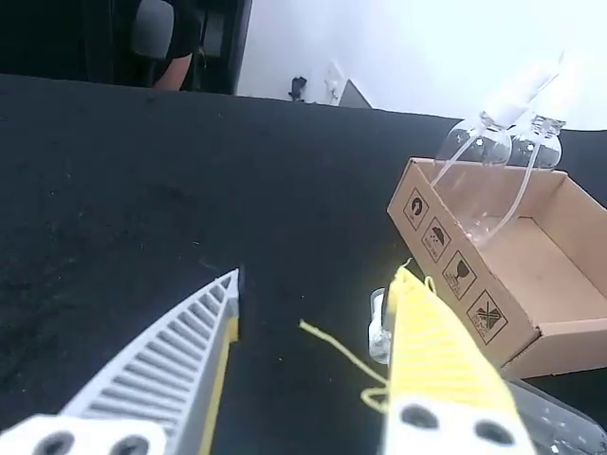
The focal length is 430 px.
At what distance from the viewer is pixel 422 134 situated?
0.51 metres

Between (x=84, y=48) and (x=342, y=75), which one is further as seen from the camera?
(x=342, y=75)

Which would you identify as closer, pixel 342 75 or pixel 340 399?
pixel 340 399

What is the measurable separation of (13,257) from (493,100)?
31.0cm

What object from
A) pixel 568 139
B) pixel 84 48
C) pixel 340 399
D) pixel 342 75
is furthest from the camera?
pixel 342 75

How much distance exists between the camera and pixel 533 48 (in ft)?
2.67

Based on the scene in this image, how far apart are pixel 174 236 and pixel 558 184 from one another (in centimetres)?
31.2

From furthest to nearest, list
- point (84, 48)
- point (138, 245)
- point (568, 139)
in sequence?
point (84, 48) → point (568, 139) → point (138, 245)

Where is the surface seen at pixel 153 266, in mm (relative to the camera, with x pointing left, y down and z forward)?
(86, 28, 270)

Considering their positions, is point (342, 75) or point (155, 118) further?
point (342, 75)

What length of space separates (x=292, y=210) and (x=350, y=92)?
1.18m

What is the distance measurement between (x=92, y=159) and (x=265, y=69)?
4.866 ft

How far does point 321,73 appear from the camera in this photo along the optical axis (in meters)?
1.60

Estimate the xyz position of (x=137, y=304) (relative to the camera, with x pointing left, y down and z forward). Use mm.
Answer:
(87, 48, 246)

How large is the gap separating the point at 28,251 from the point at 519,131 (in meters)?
0.33

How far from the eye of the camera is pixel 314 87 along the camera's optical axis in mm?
1652

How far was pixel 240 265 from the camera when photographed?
28.7cm

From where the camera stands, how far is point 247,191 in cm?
35.1

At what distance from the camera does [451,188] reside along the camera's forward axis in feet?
1.09

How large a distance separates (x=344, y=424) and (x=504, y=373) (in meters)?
0.10

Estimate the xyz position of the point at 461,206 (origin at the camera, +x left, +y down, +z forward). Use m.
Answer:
(-0.135, -0.012, 0.343)

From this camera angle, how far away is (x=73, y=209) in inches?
11.52

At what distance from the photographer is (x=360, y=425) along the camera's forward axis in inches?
8.69
